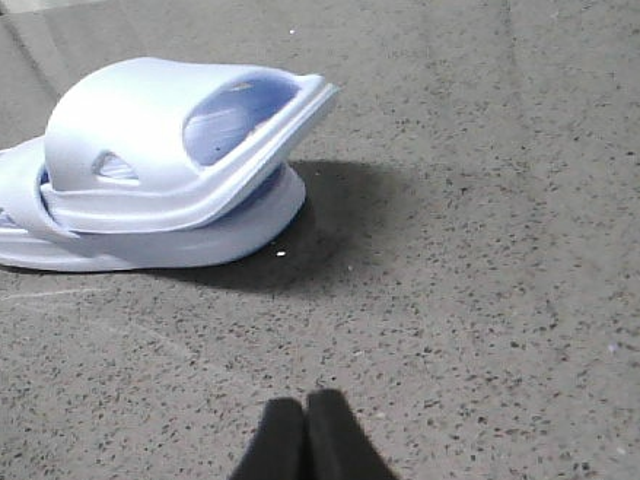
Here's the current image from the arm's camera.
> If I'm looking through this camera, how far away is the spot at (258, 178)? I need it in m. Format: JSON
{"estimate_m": 0.27}
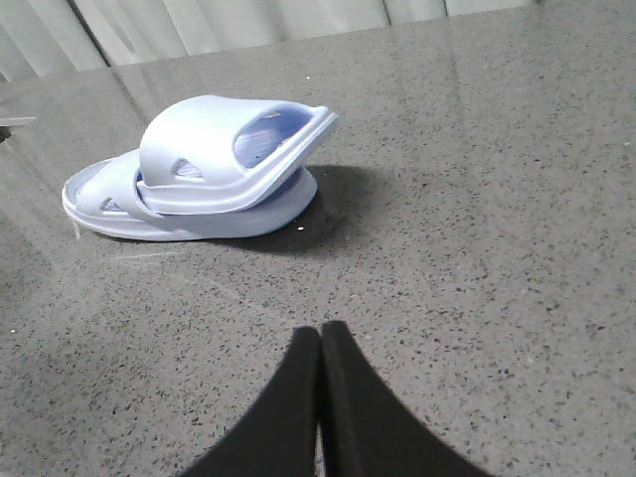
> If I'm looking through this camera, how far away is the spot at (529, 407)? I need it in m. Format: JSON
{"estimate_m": 0.20}
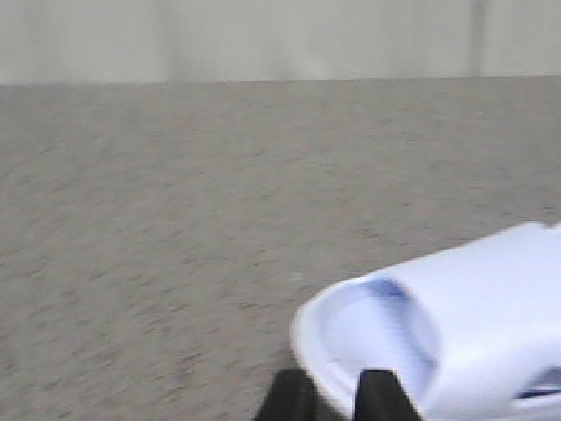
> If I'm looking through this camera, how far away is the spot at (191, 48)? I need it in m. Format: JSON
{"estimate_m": 0.60}
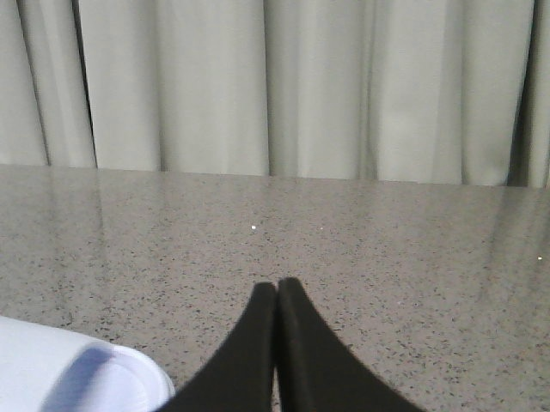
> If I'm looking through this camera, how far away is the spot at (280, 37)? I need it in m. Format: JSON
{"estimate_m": 0.59}
